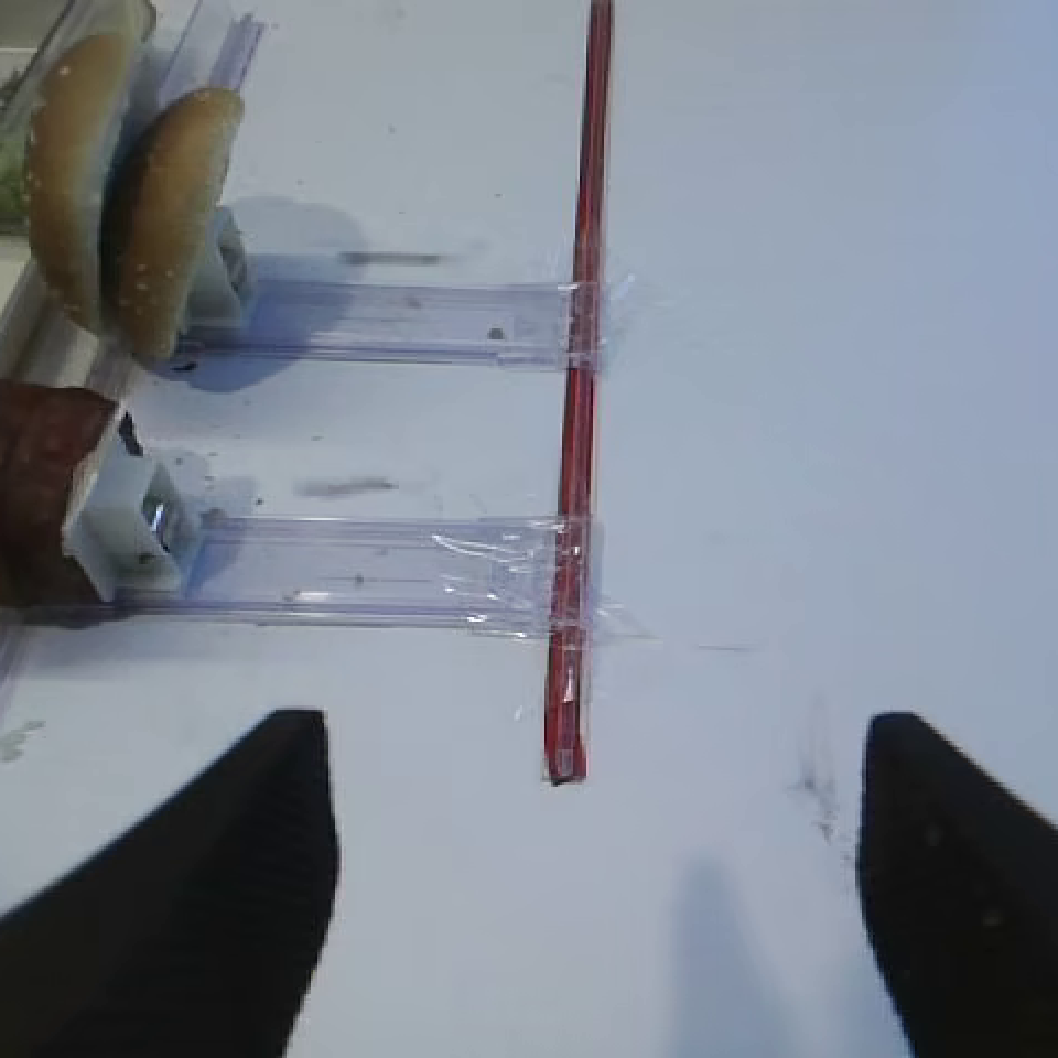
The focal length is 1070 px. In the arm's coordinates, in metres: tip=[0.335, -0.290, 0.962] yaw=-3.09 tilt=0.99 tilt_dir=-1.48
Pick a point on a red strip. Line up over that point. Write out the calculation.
Red strip: pixel (565, 759)
Spot straight below the gripper: (632, 1043)
Error right in the picture ≈ -0.017 m
Error up in the picture ≈ 0.071 m
Picture right, in the arm's axes = (cos(yaw), sin(yaw)) = (cos(-3.09), sin(-3.09)) = (-0.999, -0.052)
Picture up, in the arm's axes = (-sin(yaw), cos(yaw)) = (0.052, -0.999)
Move = error right × picture right + error up × picture up = -0.017 × (-0.999, -0.052) + 0.071 × (0.052, -0.999) = (0.021, -0.070) m
Goal = tip + move = (0.335, -0.290) + (0.021, -0.070) = (0.356, -0.360) m
Distance to move = √(0.021² + (-0.070)²) = 0.073 m
Lined up to begin with (within 0.02 m)? 0.073 ≥ 0.02, so no
